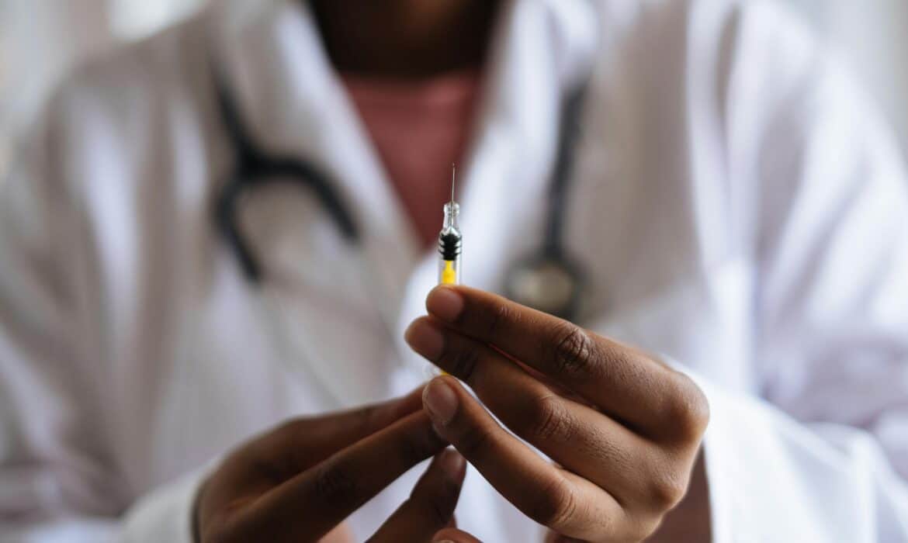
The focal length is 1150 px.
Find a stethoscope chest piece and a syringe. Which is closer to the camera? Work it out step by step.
Stethoscope chest piece: pixel (546, 284), depth ≈ 65.1 cm
Syringe: pixel (449, 240), depth ≈ 41.2 cm
Comparison: 41.2 < 65.1
Answer: syringe
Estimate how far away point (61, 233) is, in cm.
70.9
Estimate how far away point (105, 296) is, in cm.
69.7
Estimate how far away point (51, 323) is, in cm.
70.0
